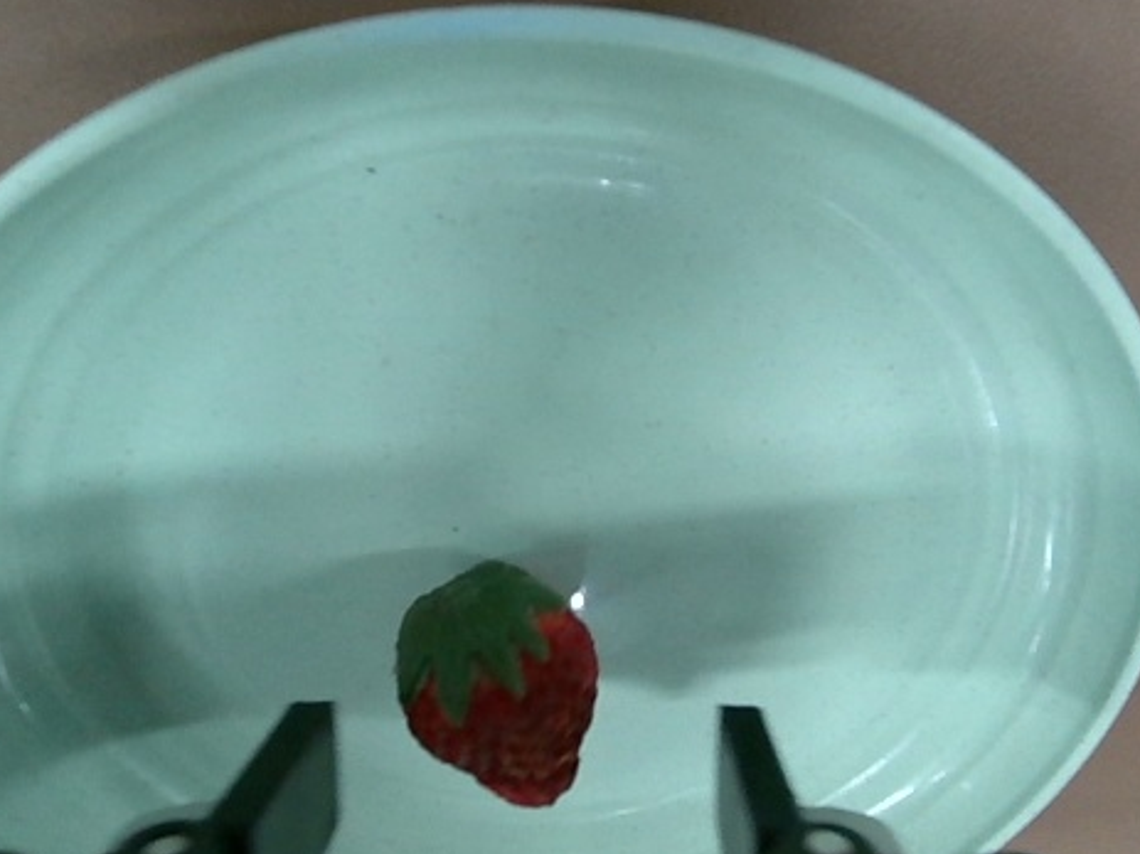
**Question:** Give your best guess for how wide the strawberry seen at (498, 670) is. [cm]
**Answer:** ~3.5 cm

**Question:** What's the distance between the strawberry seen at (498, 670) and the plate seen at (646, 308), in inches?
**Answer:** ~2.4 in

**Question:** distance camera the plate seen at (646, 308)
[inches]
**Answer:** ~5.6 in

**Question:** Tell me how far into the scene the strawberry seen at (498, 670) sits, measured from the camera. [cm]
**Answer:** ~14.8 cm

